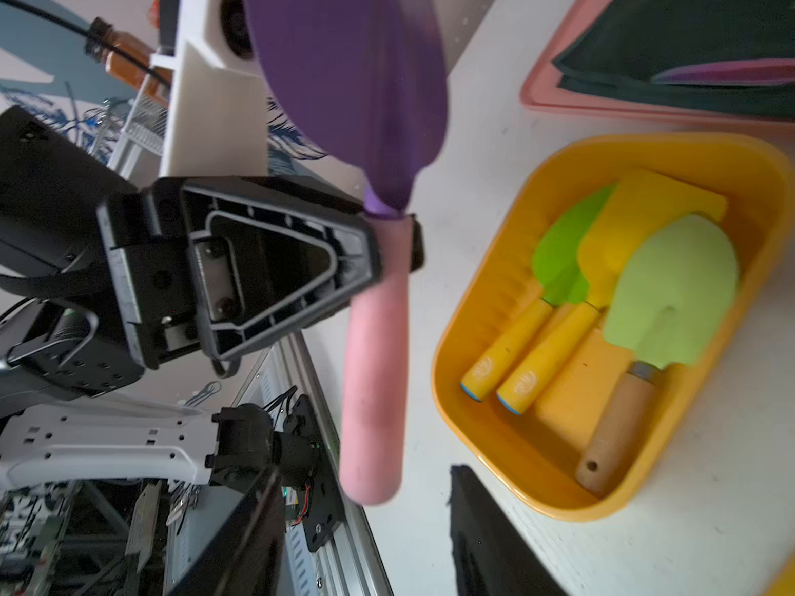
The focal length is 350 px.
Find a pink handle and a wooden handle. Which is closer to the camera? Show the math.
Pink handle: pixel (376, 368), depth ≈ 10.7 cm
Wooden handle: pixel (605, 458), depth ≈ 22.9 cm
Depths: 10.7 < 22.9
Closer: pink handle
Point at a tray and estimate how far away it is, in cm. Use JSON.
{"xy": [530, 447], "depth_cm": 27.8}
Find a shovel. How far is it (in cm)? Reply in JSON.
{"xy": [677, 284], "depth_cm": 23.3}
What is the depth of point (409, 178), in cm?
9.5
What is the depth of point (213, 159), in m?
0.136
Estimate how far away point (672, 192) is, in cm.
24.4
